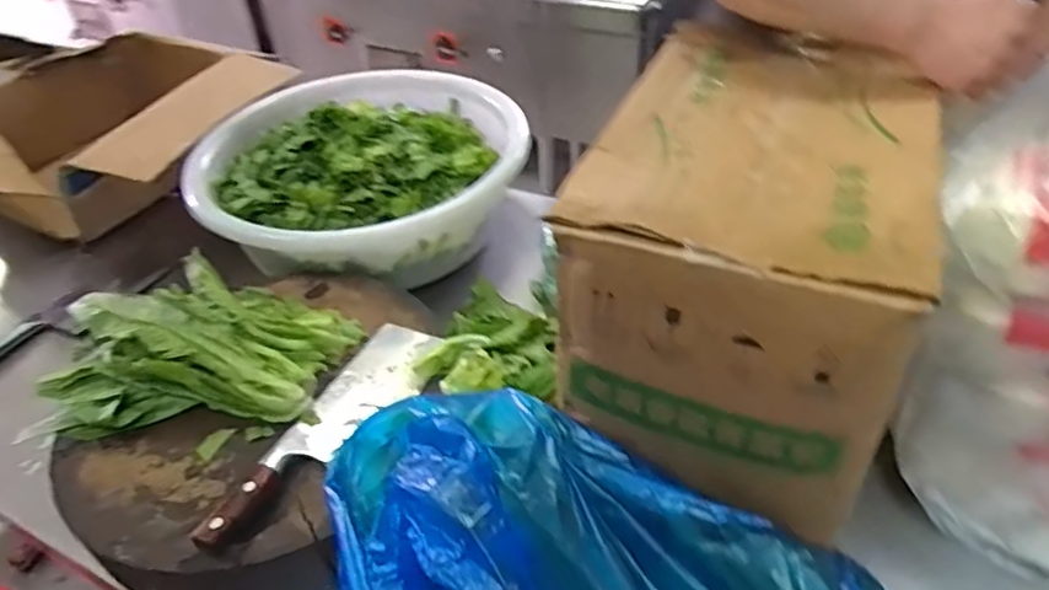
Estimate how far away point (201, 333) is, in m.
0.751
